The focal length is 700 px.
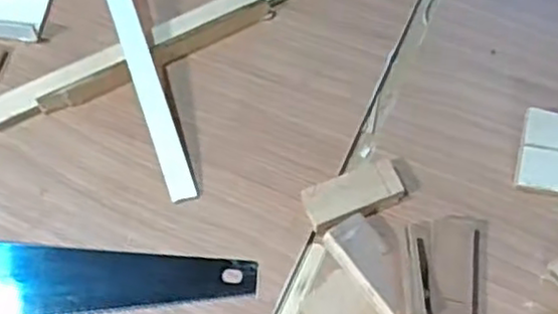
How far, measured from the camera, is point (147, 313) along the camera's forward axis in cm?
64.7

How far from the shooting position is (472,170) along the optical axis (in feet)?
2.323

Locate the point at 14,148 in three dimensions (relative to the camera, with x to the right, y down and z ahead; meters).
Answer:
(-0.266, -0.009, 0.711)

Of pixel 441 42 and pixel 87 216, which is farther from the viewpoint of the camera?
pixel 441 42

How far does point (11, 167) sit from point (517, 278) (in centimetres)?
50.6

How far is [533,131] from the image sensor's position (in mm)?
699

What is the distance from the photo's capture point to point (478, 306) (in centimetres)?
64.6

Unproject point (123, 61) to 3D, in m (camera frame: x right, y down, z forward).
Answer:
(-0.162, -0.099, 0.729)

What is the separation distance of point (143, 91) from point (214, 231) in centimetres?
16.4

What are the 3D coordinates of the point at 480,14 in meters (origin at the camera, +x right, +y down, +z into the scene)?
(0.233, -0.165, 0.798)

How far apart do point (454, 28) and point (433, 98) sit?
98mm

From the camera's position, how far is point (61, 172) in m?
0.703

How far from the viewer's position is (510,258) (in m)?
0.669

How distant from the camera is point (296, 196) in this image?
27.52 inches

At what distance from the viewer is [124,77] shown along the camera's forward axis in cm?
72.9

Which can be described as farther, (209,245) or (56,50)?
(56,50)

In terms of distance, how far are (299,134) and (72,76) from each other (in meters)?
0.244

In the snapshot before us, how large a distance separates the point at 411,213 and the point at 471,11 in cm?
26.9

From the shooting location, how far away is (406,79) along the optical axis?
76.2 cm

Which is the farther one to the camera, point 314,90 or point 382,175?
point 314,90

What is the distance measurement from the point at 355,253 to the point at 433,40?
0.282m
